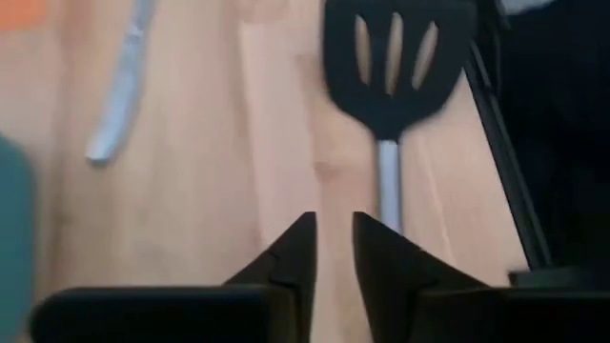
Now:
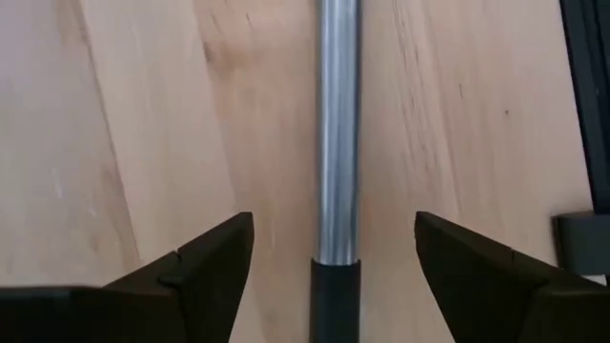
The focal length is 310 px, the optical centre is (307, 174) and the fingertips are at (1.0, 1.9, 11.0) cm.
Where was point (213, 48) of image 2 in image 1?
[320, 165]
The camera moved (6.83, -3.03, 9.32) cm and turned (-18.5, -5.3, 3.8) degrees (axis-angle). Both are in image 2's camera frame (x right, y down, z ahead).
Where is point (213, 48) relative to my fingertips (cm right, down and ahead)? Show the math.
Match in image 1: (320, 165)
Lens distortion: small
Corrected for the turn = (320, 165) rotated by (18.5, 5.3, -3.8) degrees = (347, 58)
Parallax in x = 347 − 213 = 134 px
Pixels from centre = 347 − 307 = 40 px
Depth = (focal length × move right − pixels from centre × move ahead) / parallax = (310 × 6.83 − 40 × 9.32) / 134 = (2117.3 − 372.8) / 134 = 1744.5 / 134 = 13.0 cm
Right of the camera = (x − centre x) × depth / focal length = (213 − 307) × 13.0 / 310 = -3.9 cm
Down from the camera = (y − centre y) × depth / focal length = (48 − 174) × 13.0 / 310 = -5.3 cm
Offset = (right, down, depth) − fingertips = (-3.9, -5.3, 13.0) − (1.0, 1.9, 11.0) = (-4.9, -7.2, 2.0) cm
If I closed now, would that point be between the fingertips? no
